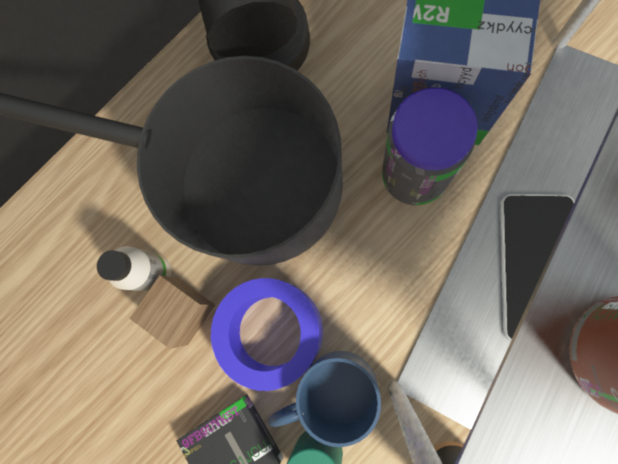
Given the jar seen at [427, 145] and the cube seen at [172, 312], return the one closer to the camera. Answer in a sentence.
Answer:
Between the jar seen at [427, 145] and the cube seen at [172, 312], the one that comes first in depth is the jar.
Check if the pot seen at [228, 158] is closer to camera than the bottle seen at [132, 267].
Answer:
No.
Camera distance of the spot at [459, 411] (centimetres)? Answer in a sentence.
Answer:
From where the picture was taken, the spot at [459, 411] is about 50.1 centimeters away.
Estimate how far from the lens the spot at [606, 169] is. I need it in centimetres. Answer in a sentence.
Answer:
The camera sees the spot at [606, 169] at a depth of 23.0 centimeters.
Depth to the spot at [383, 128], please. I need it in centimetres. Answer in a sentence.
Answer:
The range from the camera to the spot at [383, 128] is 56.3 centimeters.
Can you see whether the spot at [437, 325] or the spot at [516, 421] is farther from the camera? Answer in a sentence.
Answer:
Depth comparison of the spot at [437, 325] and the spot at [516, 421]: the farther is the spot at [437, 325].
